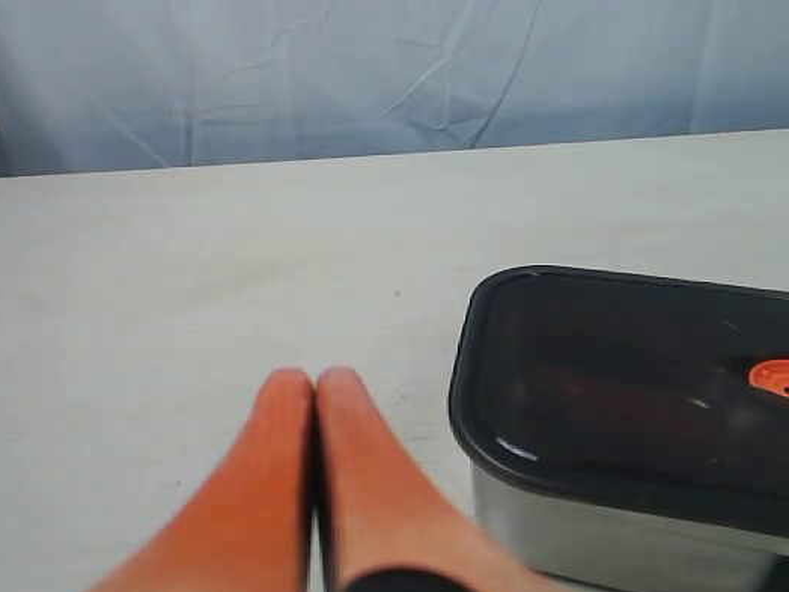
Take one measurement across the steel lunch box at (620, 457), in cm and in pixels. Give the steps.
True size ≈ 14.1 cm
Edges: (606, 586), (641, 276)
Size in pixels = √((641 − 606)² + (586 − 276)²) = 312 px
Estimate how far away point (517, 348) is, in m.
0.322
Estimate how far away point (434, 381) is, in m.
0.414
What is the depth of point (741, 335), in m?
0.320
